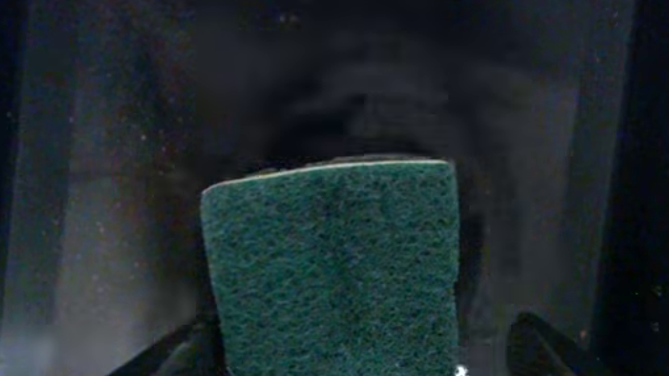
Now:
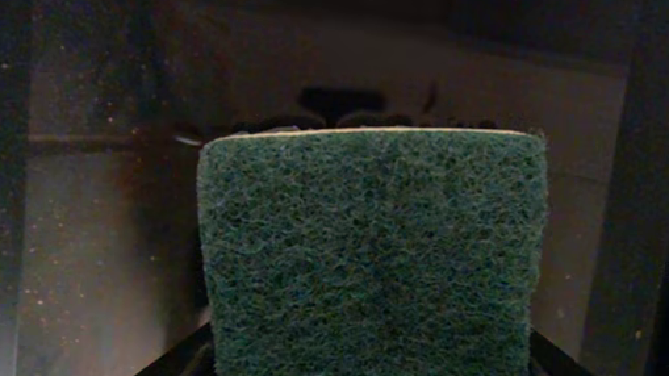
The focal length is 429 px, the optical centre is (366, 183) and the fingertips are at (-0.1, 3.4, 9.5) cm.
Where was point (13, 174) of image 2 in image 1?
[59, 197]
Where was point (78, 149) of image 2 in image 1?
[108, 175]
